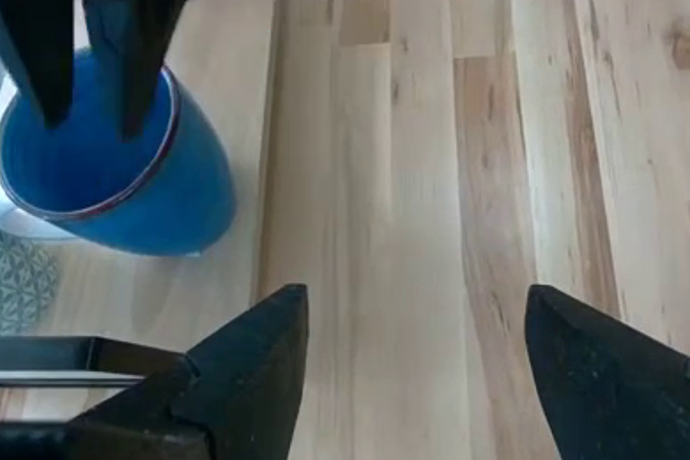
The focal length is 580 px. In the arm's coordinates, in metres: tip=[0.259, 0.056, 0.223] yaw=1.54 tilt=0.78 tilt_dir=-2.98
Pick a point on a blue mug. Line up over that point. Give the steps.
Blue mug: pixel (135, 195)
Spot straight below the gripper: (473, 409)
Gap right in the image ≈ -0.126 m
Gap up in the image ≈ 0.075 m
Image right, in the arm's axes = (cos(yaw), sin(yaw)) = (cos(1.54), sin(1.54)) = (0.031, 1.000)
Image up, in the arm's axes = (-sin(yaw), cos(yaw)) = (-1.000, 0.031)
Move = gap right × image right + gap up × image up = -0.126 × (0.031, 1.000) + 0.075 × (-1.000, 0.031) = (-0.079, -0.124) m
Target = tip + move = (0.259, 0.056) + (-0.079, -0.124) = (0.180, -0.068) m
Distance to move = √((-0.079)² + (-0.124)²) = 0.147 m
Lined up before the move (within 0.02 m)? 0.147 ≥ 0.02, so no
